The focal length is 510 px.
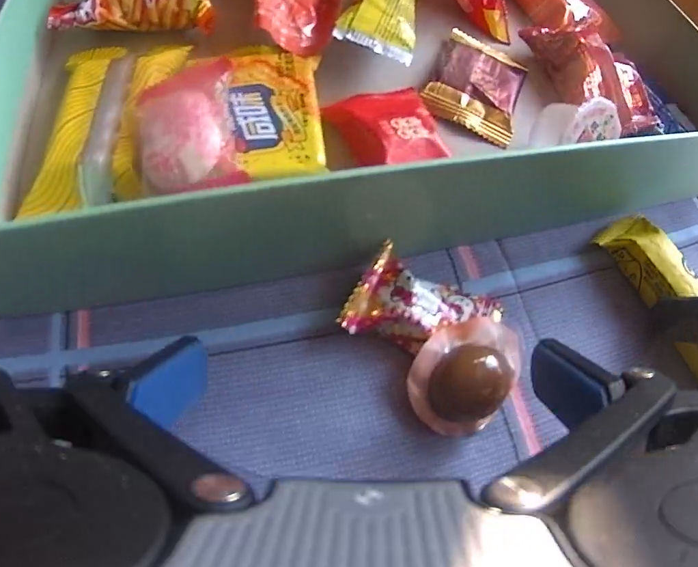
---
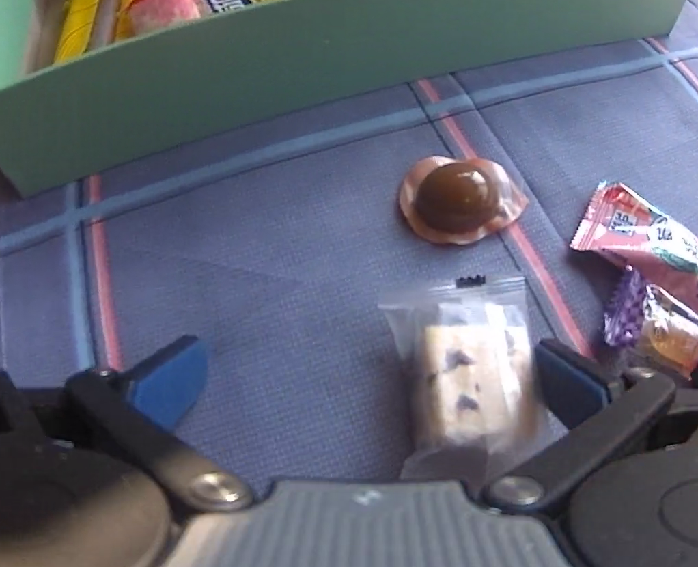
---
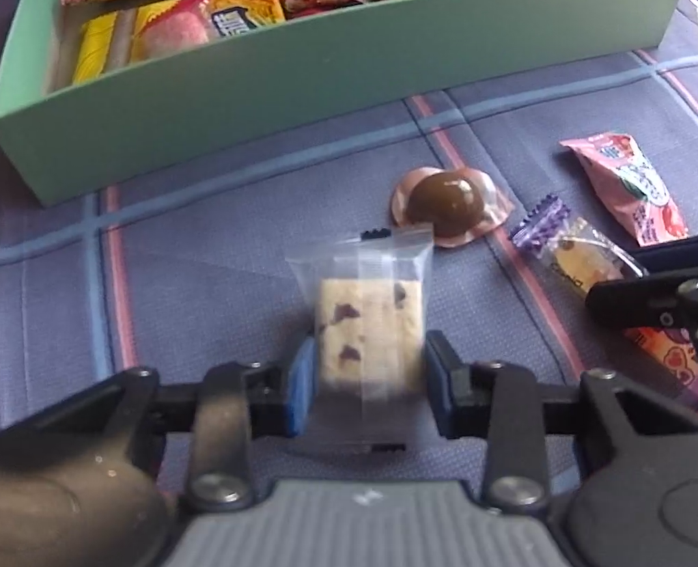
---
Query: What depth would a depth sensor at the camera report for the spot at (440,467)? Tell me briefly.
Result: 15.3 cm or so.
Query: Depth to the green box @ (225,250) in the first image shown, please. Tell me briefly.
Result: About 16.1 cm.
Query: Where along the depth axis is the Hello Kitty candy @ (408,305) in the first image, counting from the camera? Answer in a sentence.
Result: I'd say 17.8 cm.
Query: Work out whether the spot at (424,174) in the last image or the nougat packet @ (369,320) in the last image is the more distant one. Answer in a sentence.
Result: The spot at (424,174) in the last image sits farther back.
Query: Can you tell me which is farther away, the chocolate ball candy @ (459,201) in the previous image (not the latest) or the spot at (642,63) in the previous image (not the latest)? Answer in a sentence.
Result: It would be the spot at (642,63) in the previous image (not the latest).
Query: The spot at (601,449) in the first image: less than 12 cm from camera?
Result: yes
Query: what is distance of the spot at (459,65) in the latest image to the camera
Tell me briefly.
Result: 22.7 cm.
